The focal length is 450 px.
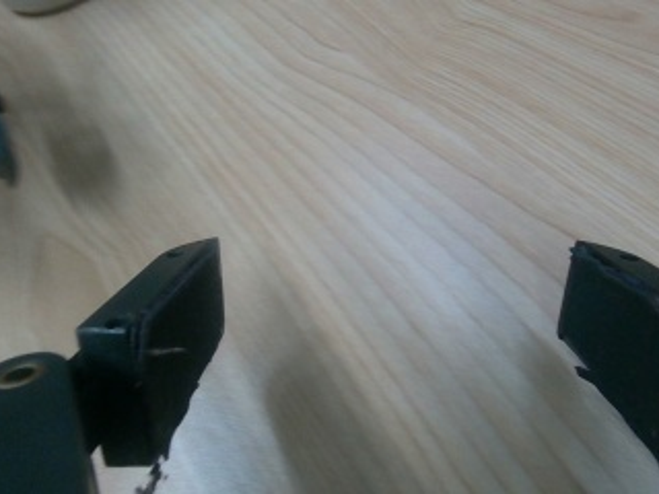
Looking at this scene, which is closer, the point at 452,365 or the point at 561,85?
the point at 452,365

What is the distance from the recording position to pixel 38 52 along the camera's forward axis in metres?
0.218

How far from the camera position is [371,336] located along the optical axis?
0.381 feet

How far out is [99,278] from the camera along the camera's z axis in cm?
14.0

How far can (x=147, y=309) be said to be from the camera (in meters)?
0.068

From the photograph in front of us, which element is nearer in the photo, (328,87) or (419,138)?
(419,138)

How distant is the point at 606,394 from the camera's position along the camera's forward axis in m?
0.082

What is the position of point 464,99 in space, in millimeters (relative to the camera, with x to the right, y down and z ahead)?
(49, -53, 158)

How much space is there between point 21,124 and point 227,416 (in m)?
0.158

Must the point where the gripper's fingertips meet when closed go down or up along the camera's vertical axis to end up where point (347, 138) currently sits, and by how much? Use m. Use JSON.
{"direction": "up", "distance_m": 0.044}

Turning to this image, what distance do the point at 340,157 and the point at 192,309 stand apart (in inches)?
3.41

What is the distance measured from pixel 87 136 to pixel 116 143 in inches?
0.57

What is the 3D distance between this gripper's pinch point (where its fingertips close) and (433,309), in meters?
0.018

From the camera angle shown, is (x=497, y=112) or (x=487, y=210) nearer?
(x=487, y=210)

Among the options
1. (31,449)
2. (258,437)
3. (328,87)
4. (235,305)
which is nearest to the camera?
(31,449)

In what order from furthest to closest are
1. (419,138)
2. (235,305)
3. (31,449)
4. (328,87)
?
1. (328,87)
2. (419,138)
3. (235,305)
4. (31,449)

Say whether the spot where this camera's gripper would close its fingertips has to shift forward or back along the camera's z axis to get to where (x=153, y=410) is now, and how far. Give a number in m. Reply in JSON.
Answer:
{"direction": "back", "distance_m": 0.044}

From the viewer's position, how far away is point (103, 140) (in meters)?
0.175

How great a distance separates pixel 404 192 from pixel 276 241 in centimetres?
4.3

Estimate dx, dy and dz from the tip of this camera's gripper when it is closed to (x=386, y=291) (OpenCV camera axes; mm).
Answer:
(2, 6, 11)

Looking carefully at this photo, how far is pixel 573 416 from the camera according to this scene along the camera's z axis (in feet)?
0.323

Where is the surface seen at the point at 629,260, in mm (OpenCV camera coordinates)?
(55, 2, 80)

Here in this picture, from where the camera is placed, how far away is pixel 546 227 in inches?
4.93

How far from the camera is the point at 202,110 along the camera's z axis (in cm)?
17.7

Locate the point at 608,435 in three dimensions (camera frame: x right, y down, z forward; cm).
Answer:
(6.1, 4.1, 9.5)

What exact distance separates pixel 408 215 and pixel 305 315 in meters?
0.043

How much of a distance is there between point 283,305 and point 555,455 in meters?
0.075
